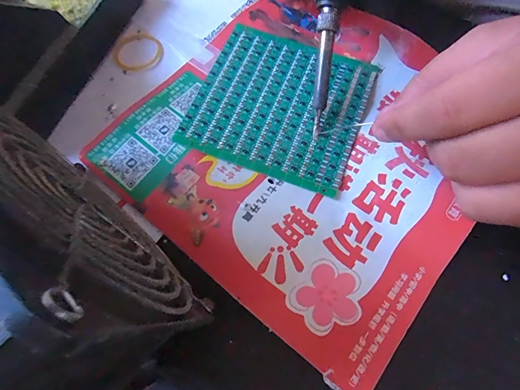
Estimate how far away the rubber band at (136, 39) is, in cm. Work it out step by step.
Edges: (112, 52), (163, 52)
Physical size: about 3.5 cm
Apparent size = 163 - 112 = 51 px
Focal length: about 320 px
Depth = focal length * physical size / apparent size = 320 * 3.5 / 51 = 22.0 cm
